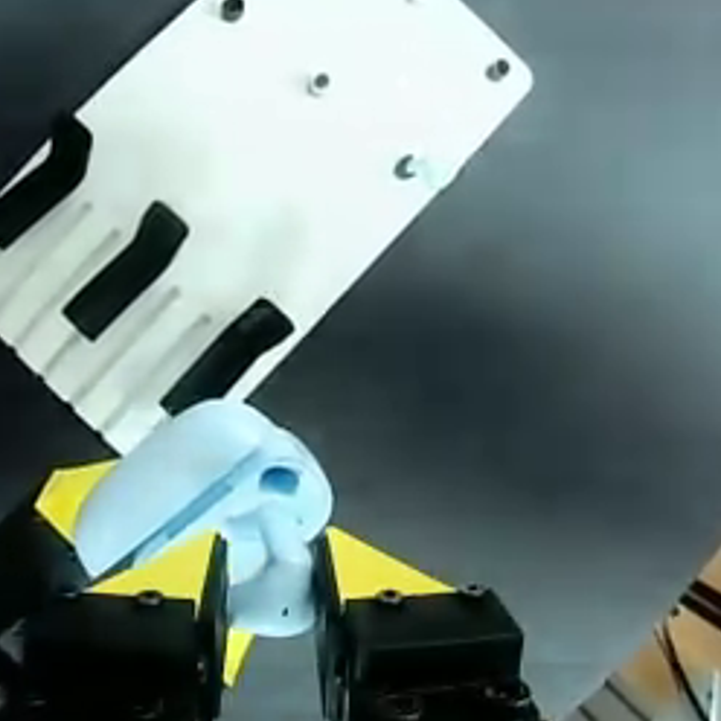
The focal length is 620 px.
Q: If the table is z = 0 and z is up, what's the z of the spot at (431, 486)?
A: 0.000 m
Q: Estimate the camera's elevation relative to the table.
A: 0.302 m
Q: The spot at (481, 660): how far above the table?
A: 0.234 m
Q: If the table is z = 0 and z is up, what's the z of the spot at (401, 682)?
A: 0.233 m
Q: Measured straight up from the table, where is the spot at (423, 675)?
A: 0.232 m
